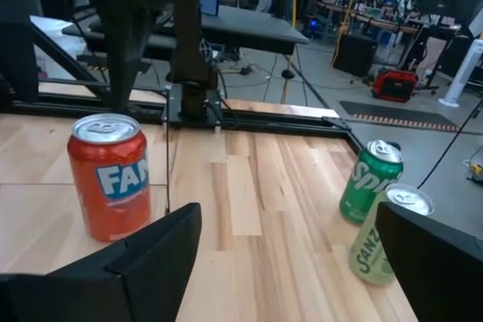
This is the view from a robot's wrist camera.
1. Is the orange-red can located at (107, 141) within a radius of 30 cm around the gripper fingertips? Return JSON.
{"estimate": true}
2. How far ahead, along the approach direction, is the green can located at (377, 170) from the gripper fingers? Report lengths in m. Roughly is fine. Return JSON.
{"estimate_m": 0.27}
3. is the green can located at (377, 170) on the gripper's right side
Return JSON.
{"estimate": true}
